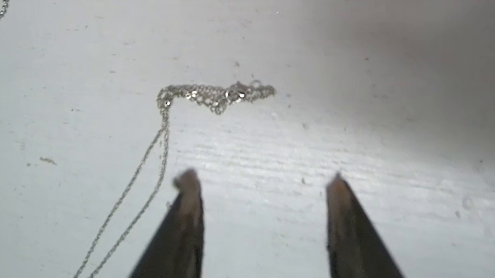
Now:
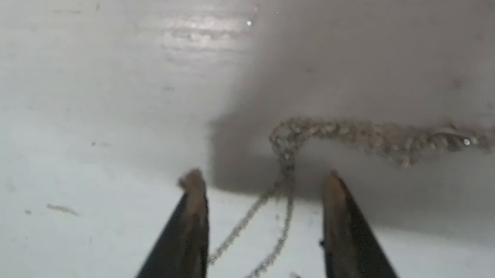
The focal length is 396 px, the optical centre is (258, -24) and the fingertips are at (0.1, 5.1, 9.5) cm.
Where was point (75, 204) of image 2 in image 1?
[55, 156]
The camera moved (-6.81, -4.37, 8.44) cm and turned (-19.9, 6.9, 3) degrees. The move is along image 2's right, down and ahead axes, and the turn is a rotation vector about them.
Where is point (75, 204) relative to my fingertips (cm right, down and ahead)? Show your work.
In image 1: (55, 156)
Lens distortion: small
Corrected for the turn = (55, 156) rotated by (19.9, -6.9, -3) degrees = (20, 25)
Shift in y = 25 − 204 = -179 px
Pixels from centre = 25 − (-24) = 49 px
Depth = (focal length × move down − pixels from centre × move ahead) ÷ shift = (396 × (-4.37) − 49 × 8.44) ÷ (-179) = (-1730.52 − 413.56) ÷ (-179) = -2144.08 ÷ (-179) = 12.0 cm
Right of the camera ≈ -5.6 cm
Down from the camera ≈ 6.5 cm
Offset = (right, down, depth) − fingertips = (-5.6, 6.5, 12.0) − (0.1, 5.1, 9.5) = (-5.7, 1.4, 2.5) cm
Between the fingers? no
